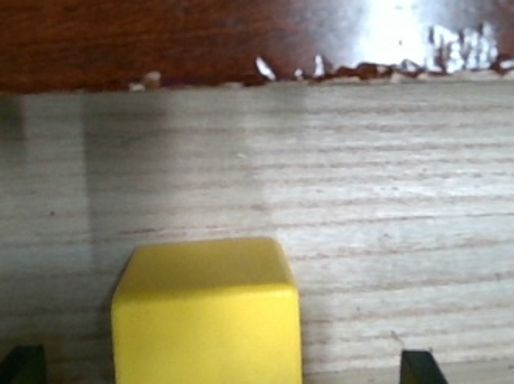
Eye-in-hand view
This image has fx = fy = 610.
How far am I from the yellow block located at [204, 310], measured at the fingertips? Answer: 0.018 metres
